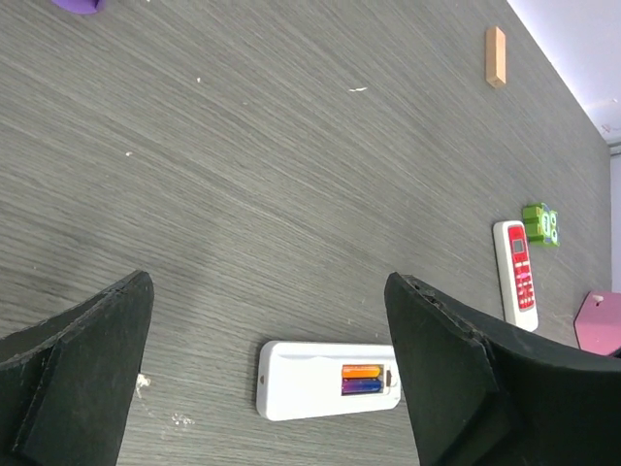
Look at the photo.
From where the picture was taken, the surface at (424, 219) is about 42 centimetres away.
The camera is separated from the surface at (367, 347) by 32 centimetres.
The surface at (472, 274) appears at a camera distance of 47 centimetres.
